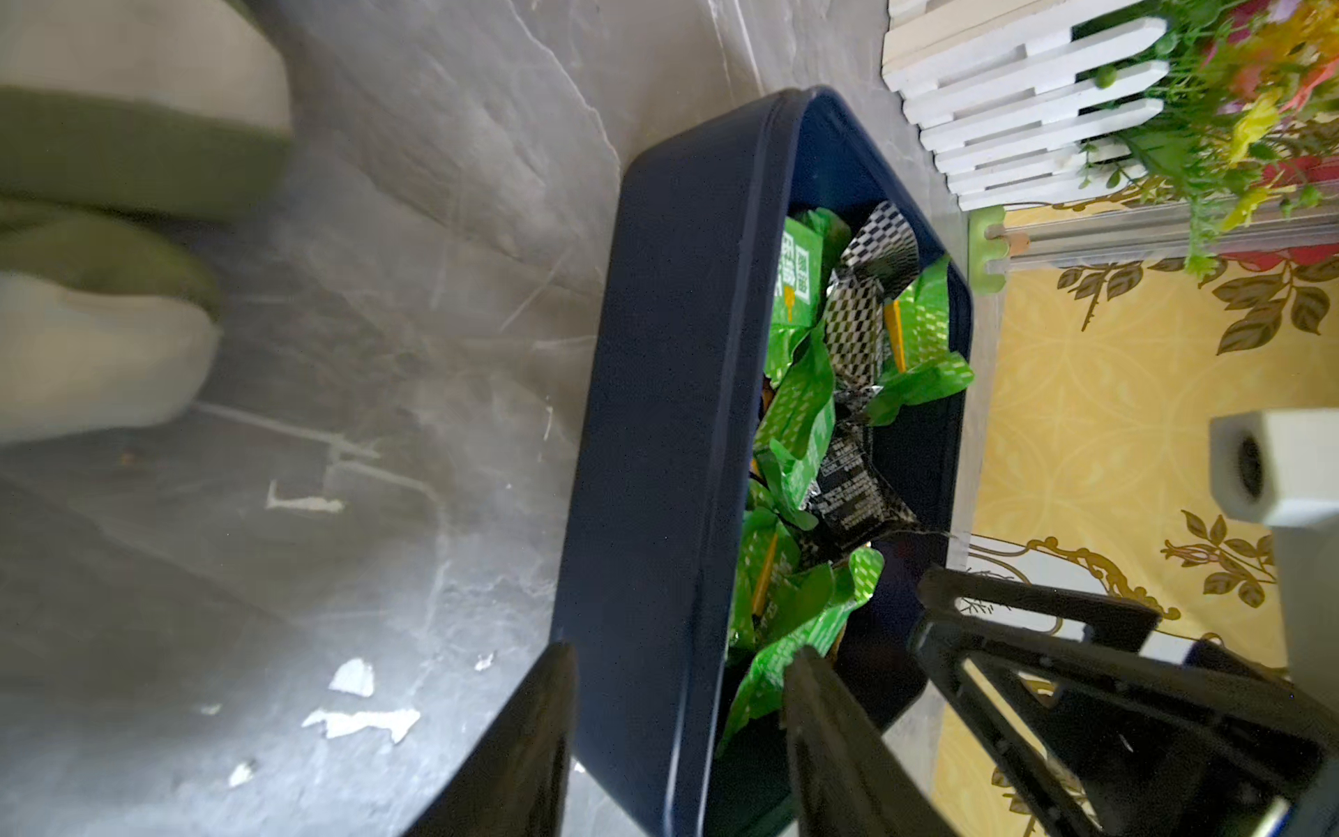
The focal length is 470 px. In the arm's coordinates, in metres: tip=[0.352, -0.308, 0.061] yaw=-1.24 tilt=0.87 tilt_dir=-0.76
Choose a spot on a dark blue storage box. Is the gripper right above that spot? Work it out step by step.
Dark blue storage box: pixel (788, 155)
Spot straight below the gripper: (530, 579)
Error right in the image ≈ 0.038 m
Error up in the image ≈ 0.103 m
Image right, in the arm's axes = (cos(yaw), sin(yaw)) = (cos(-1.24), sin(-1.24)) = (0.325, -0.946)
Image up, in the arm's axes = (-sin(yaw), cos(yaw)) = (0.946, 0.325)
Move = error right * image right + error up * image up = 0.038 * (0.325, -0.946) + 0.103 * (0.946, 0.325) = (0.110, -0.002) m
Target = tip + move = (0.352, -0.308) + (0.110, -0.002) = (0.462, -0.310) m
Distance to move = sqrt(0.110^2 + (-0.002)^2) = 0.110 m
Lined up (within 0.02 m)? 0.110 >= 0.02, so no
